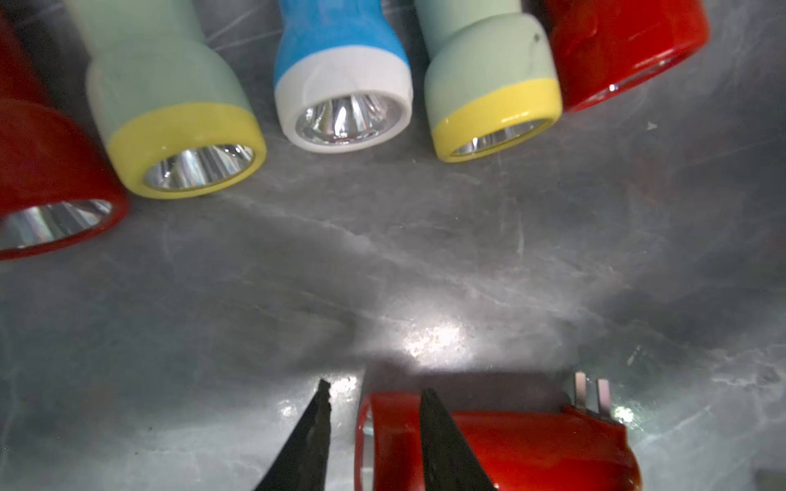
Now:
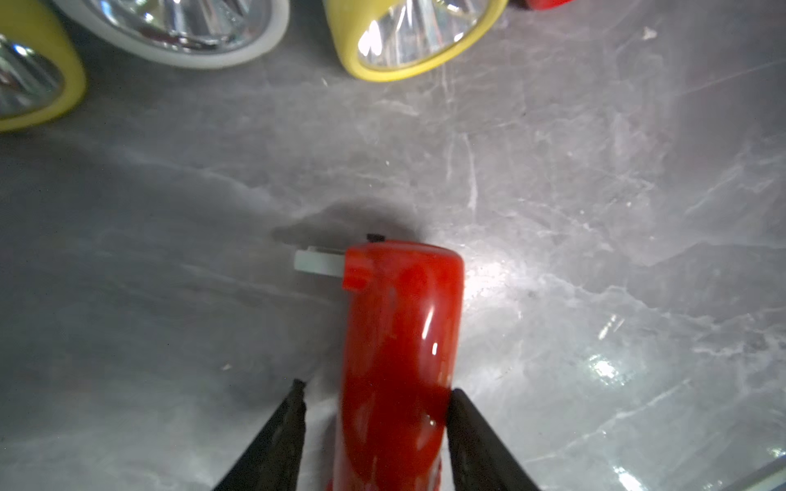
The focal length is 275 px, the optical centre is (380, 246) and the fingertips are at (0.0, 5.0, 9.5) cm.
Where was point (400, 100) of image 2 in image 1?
[467, 173]
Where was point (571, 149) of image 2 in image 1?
[595, 209]
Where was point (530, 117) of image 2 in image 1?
[564, 185]
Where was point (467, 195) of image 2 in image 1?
[516, 243]
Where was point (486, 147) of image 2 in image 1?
[530, 207]
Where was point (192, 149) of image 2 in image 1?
[317, 206]
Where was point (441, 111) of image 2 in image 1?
[497, 181]
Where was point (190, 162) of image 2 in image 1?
[315, 216]
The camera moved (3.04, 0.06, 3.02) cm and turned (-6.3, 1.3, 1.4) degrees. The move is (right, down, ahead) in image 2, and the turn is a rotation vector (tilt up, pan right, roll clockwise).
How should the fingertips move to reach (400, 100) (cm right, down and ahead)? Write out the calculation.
Same point in image 1: (467, 173)
Lens distortion: small
Corrected for the turn = (467, 173) rotated by (6.3, -1.3, -1.4) degrees = (461, 138)
Parallax in x = 461 - 400 = 61 px
Pixels from centre = 461 - 380 = 81 px
Depth = (focal length * move right - pixels from centre * move ahead) / parallax = (275 * 3.04 - 81 * 3.02) / 61 = (836 - 244.62) / 61 = 591.38 / 61 = 9.7 cm
Right of the camera ~ 0.7 cm
Down from the camera ~ -4.8 cm
From the fingertips = (right, down, depth) - fingertips = (0.7, -4.8, 9.7) - (0.0, 5.0, 9.5) = (0.7, -9.8, 0.2) cm
Would closing now pinch that exact spot? no
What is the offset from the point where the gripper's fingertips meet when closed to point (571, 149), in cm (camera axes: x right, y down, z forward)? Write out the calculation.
Same point in image 1: (595, 209)
Lens distortion: small, but non-square pixels can throw off triangulation
Estimated depth ~ 10.9 cm
Right of the camera ~ 7.6 cm
Down from the camera ~ -3.6 cm
From the fingertips = (right, down, depth) - fingertips = (7.6, -3.6, 10.9) - (0.0, 5.0, 9.5) = (7.6, -8.6, 1.4) cm
Would closing now pinch that exact spot? no
